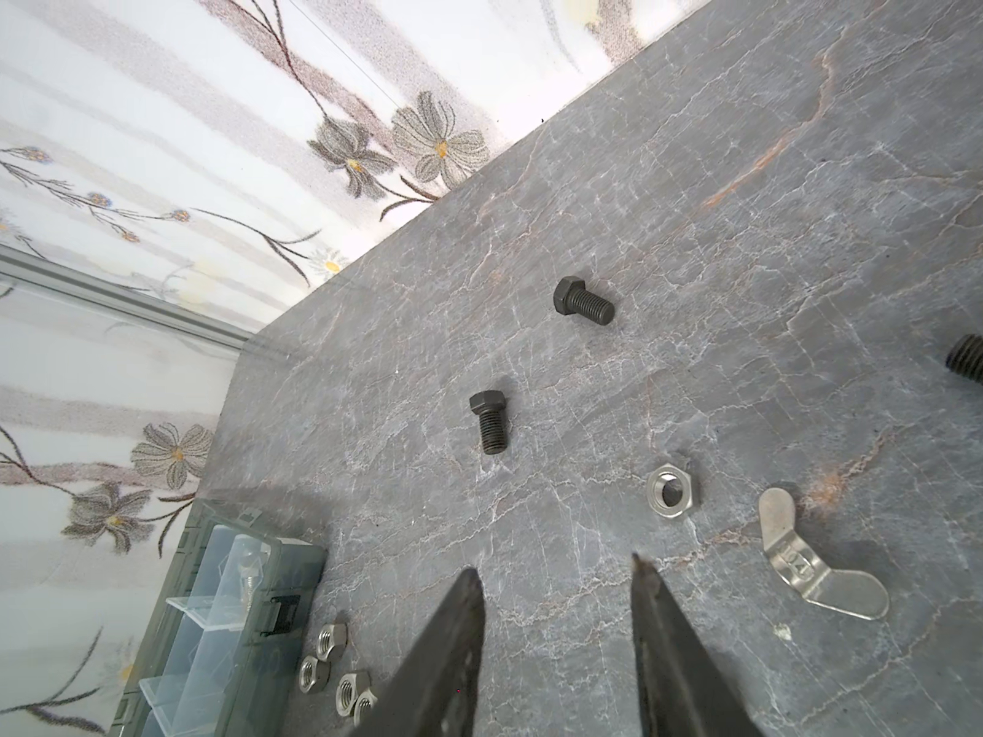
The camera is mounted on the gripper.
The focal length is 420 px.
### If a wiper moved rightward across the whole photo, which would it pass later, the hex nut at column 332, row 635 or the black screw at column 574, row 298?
the black screw

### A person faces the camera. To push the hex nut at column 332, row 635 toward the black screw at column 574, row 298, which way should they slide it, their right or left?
left

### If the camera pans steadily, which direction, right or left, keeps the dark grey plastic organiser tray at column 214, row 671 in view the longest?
left

